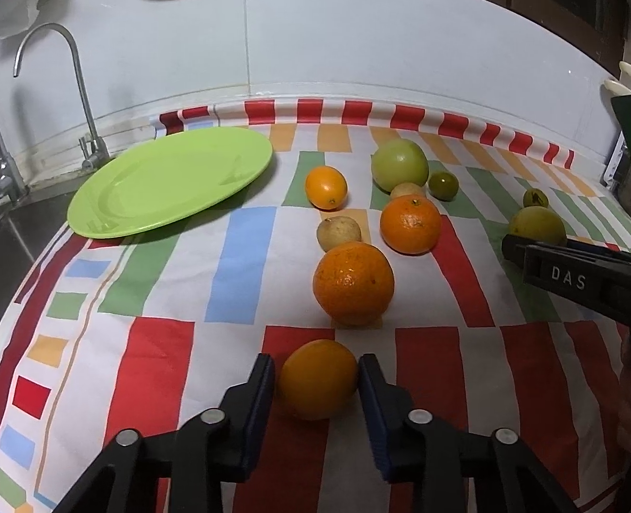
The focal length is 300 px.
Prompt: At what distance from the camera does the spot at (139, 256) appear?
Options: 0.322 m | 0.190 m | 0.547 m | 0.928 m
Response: 0.190 m

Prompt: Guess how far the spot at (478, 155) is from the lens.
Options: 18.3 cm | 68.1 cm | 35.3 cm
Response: 35.3 cm

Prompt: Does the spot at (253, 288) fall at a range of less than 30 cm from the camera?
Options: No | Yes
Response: Yes

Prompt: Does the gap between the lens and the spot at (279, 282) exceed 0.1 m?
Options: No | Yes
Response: Yes

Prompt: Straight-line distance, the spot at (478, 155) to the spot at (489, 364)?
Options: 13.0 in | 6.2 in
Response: 13.0 in

